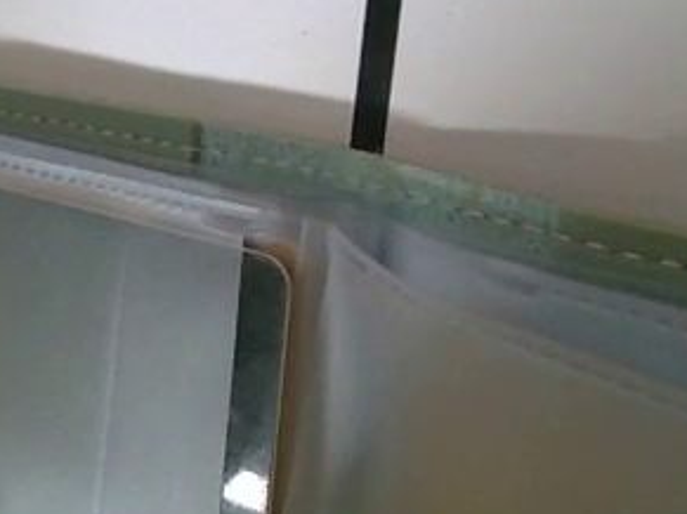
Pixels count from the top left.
- Find the distance between the spot at pixel (407, 335) and the camera.
Options: 7.4 in | 31.2 in | 3.6 in | 15.2 in
- 3.6 in
- What is the direct line distance between the spot at pixel (407, 335) and the spot at pixel (378, 496) (inches)?
- 0.7 in
- The spot at pixel (433, 149) — depth?
Options: 5.6 in | 3.6 in
- 3.6 in
- Please report the distance between the lens and the spot at pixel (279, 512).
Options: 2.5 in | 9.5 in | 6.1 in | 3.9 in
- 3.9 in
- Compute the depth of the spot at pixel (492, 331) in camera coordinates.
Options: 3.4 in | 1.2 in | 2.1 in
- 3.4 in
